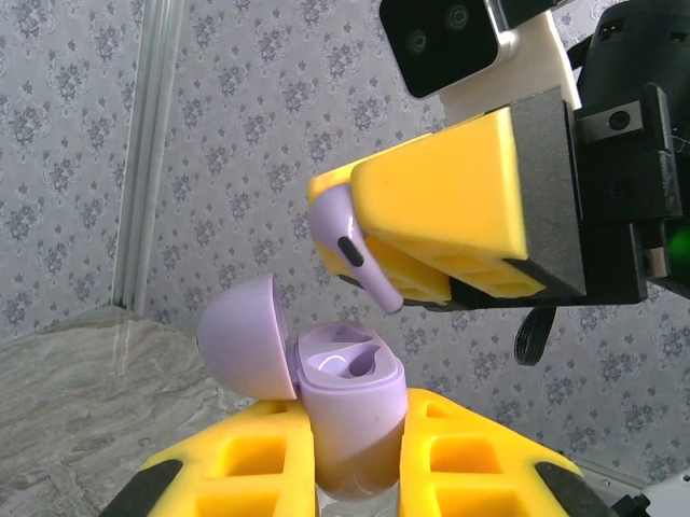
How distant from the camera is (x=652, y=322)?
23.49 inches

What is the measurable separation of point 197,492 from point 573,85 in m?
0.172

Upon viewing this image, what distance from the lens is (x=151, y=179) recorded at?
742mm

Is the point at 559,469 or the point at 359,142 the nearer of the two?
the point at 559,469

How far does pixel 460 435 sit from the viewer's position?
0.257ft

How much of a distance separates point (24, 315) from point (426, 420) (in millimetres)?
731

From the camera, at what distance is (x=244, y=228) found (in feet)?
2.398

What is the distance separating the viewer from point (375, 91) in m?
0.633

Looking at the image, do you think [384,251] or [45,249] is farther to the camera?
[45,249]

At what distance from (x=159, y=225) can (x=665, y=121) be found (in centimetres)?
78.4

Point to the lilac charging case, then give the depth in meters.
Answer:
(350, 415), 0.081 meters

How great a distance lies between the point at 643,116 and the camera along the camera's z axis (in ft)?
0.422

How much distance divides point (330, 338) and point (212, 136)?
2.260 ft

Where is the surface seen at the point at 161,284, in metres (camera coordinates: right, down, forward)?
(-0.357, 0.049, 0.797)

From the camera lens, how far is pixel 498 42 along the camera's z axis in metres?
0.149

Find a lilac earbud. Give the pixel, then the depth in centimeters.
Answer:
(346, 248), 9.7 centimeters

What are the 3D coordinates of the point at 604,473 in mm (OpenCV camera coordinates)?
(384, 324, 632)

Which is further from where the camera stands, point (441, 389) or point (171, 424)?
point (441, 389)

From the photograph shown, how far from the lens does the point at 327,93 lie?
0.652 meters
